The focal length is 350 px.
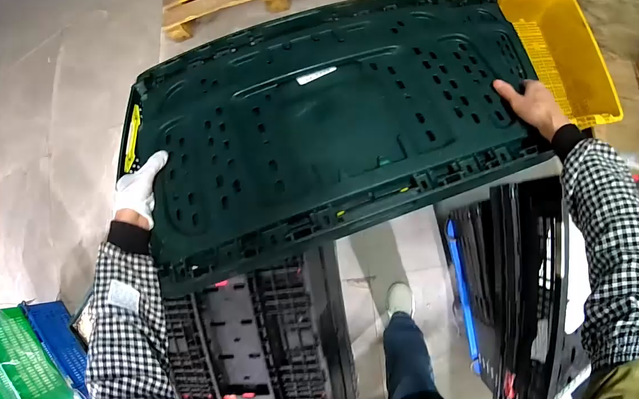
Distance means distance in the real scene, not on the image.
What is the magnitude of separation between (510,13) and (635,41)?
0.68 m

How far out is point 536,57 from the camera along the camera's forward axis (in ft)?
3.94

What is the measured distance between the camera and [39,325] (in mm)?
1227

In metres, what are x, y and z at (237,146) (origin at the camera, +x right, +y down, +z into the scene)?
(-0.110, -0.072, 0.459)

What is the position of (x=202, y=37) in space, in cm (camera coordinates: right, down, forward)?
(-56.2, -77.4, 147.4)

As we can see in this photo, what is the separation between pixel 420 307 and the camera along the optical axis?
1.24m

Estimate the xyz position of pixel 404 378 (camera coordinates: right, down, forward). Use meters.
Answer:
(0.183, 0.391, 0.680)

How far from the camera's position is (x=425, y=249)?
4.061 ft

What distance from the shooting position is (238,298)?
707 mm

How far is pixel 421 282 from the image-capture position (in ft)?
4.07

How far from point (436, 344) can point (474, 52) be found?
1113mm

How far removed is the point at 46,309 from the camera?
133.9 centimetres

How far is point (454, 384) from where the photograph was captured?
48.08 inches

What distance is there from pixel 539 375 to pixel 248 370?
24.67 inches

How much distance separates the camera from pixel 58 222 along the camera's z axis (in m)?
1.46

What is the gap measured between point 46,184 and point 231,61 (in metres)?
1.69
